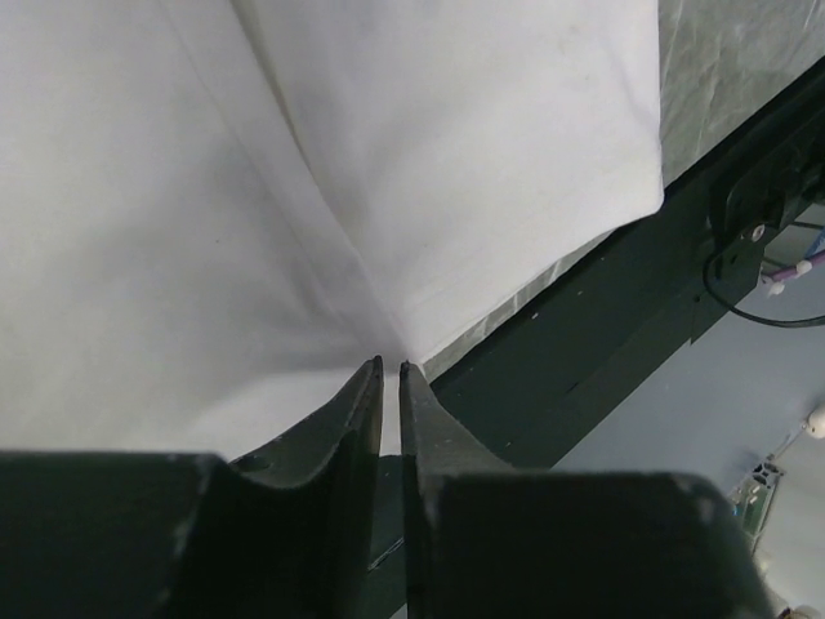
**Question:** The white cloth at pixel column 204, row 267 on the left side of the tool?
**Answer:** yes

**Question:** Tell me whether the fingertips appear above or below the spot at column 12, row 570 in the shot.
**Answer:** above

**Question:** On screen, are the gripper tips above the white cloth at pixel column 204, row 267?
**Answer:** no

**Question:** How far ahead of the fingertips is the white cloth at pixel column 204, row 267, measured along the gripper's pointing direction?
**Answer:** 1.1 cm

